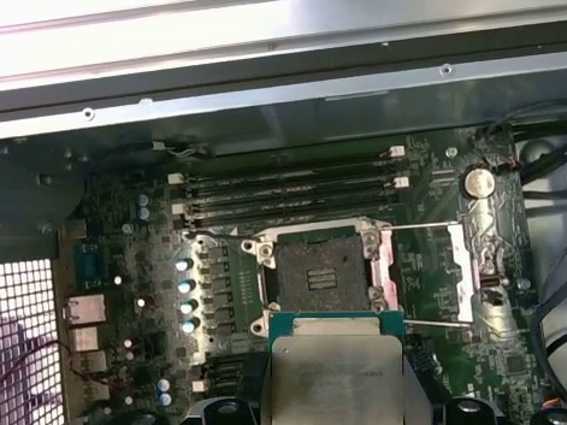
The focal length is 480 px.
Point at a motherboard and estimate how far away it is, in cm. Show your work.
Location: (194, 245)
Opposite edges: (68, 295), (531, 273)
Apparent size = √((531 - 68)² + (295 - 273)²) = 464 px
True size ≈ 30.4 cm
Depth = focal length × true size / apparent size = 480 × 30.4 / 464 = 31.4 cm
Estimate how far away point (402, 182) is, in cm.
31.0
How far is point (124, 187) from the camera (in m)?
0.331
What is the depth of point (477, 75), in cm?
18.2
